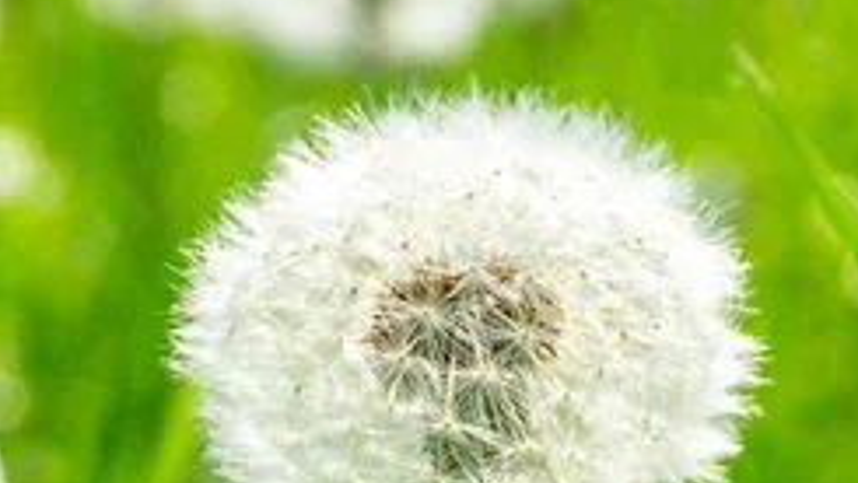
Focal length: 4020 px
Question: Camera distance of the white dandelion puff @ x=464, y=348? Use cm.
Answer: 30.8 centimeters

